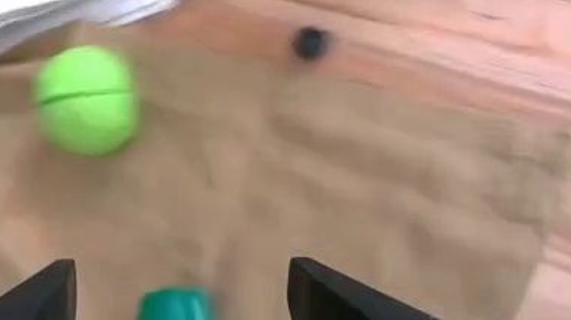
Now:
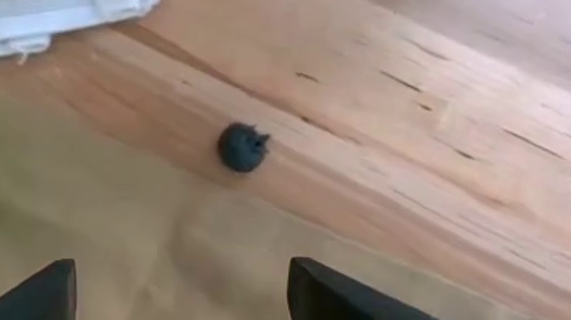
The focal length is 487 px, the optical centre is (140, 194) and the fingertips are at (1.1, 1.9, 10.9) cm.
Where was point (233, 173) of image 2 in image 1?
[307, 62]
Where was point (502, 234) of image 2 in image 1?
[527, 70]
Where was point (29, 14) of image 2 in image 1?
out of view
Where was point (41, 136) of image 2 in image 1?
[179, 60]
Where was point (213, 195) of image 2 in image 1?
[294, 80]
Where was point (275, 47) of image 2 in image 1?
out of view
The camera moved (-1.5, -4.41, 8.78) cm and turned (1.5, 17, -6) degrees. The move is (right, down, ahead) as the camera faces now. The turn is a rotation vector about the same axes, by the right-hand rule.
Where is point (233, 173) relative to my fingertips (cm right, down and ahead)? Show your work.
Match in image 1: (307, 62)
Lens distortion: small
With the camera's turn undone = (307, 62) rotated by (-1.5, -17, 6) degrees = (167, 92)
Parallax in y = 92 - 173 = -81 px
Pixels from centre = 92 - 194 = -102 px
Depth = (focal length · move down - pixels from centre · move ahead) / parallax = (487 · (-4.41) - (-102) · 8.78) / (-81) = (-2147.67 - (-895.56)) / (-81) = -1252.11 / (-81) = 15.5 cm
Right of the camera = (x - centre x) · depth / focal length = (233 - 140) · 15.5 / 487 = 3.0 cm
Down from the camera = (y - centre y) · depth / focal length = (173 - 194) · 15.5 / 487 = -0.7 cm
From the fingertips = (right, down, depth) - fingertips = (3.0, -0.7, 15.5) - (1.1, 1.9, 10.9) = (1.9, -2.6, 4.6) cm
Would closing now pinch that exact spot? no
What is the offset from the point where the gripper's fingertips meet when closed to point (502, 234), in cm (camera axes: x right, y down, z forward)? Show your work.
Match in image 1: (527, 70)
Lens distortion: small
With the camera's turn undone = (527, 70) rotated by (-1.5, -17, 6) degrees = (338, 130)
Parallax in x = 338 - 502 = -164 px
Pixels from centre = 338 - 140 = 198 px
Depth = (focal length · move right - pixels from centre · move ahead) / parallax = (487 · (-1.5) - 198 · 8.78) / (-164) = (-730.5 - 1738.44) / (-164) = -2468.94 / (-164) = 15.1 cm
Right of the camera ≈ 11.4 cm
Down from the camera ≈ 1.3 cm
From the fingertips = (right, down, depth) - fingertips = (11.4, 1.3, 15.1) - (1.1, 1.9, 10.9) = (10.3, -0.6, 4.2) cm
Would closing now pinch that exact spot? no
